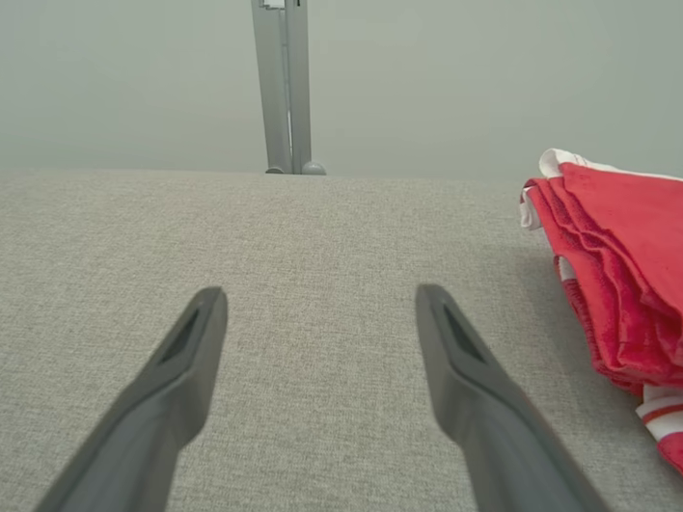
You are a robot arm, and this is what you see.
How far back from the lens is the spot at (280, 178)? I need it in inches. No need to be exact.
Looks like 17 inches.

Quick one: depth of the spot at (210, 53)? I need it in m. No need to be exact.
The depth is 0.65 meters.

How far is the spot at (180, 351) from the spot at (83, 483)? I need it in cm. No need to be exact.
Around 3 centimeters.

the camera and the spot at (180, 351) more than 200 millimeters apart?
no

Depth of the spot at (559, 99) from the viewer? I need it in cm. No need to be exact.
I'd estimate 65 centimeters.

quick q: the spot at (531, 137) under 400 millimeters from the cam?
no

